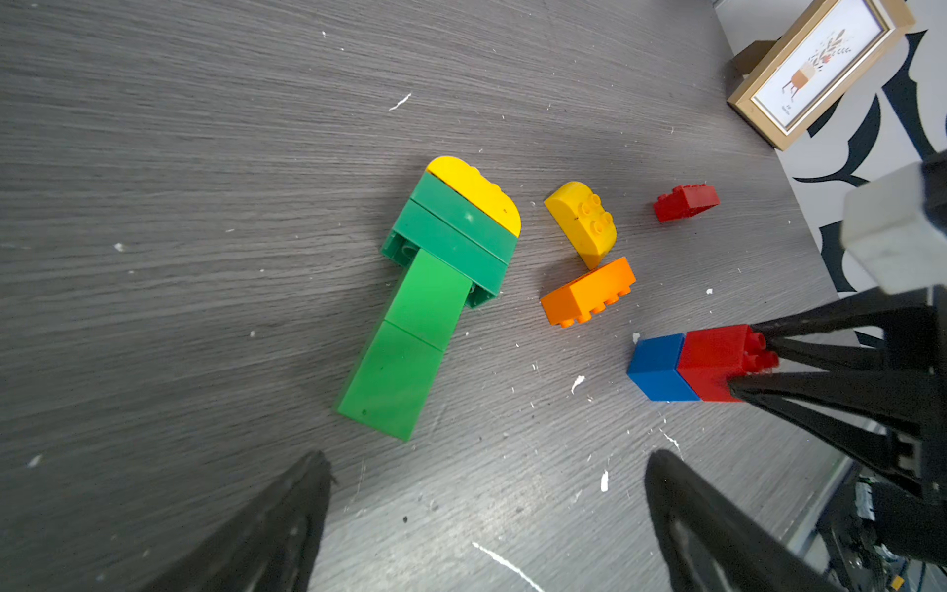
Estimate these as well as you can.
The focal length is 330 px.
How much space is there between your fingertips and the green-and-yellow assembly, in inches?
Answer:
approximately 3.3 in
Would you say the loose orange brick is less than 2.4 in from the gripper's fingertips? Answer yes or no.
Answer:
no
